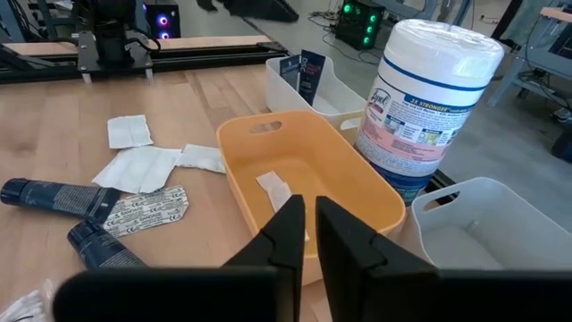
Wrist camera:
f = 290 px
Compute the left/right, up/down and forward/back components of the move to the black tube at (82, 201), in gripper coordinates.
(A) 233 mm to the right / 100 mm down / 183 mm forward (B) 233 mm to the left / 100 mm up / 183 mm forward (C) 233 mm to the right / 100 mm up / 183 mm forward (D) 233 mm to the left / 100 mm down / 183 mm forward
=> (D) 233 mm to the left / 100 mm down / 183 mm forward
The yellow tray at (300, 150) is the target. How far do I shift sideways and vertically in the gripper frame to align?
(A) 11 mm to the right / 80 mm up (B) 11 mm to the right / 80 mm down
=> (B) 11 mm to the right / 80 mm down
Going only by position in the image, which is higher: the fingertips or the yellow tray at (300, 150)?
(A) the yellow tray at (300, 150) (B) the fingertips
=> (A) the yellow tray at (300, 150)
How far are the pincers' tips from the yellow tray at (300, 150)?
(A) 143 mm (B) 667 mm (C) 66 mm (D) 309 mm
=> (D) 309 mm
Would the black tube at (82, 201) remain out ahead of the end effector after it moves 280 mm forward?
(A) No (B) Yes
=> (A) No
